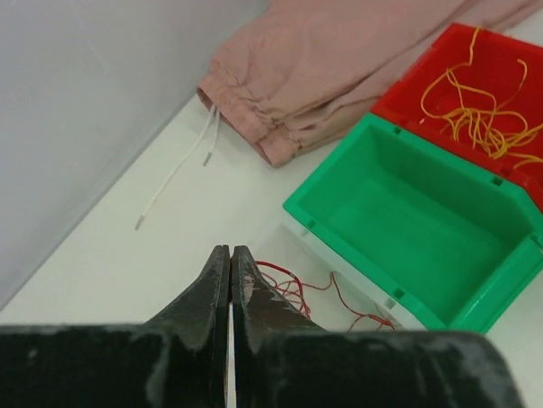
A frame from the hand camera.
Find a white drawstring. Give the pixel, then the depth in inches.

(167,181), 20.5 inches

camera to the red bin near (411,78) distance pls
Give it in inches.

Around 14.5 inches

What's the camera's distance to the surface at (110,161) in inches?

Around 21.8 inches

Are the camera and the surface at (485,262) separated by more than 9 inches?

Yes

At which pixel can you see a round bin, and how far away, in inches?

Round bin not found

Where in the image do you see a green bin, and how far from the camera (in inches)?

(425,214), 15.2 inches

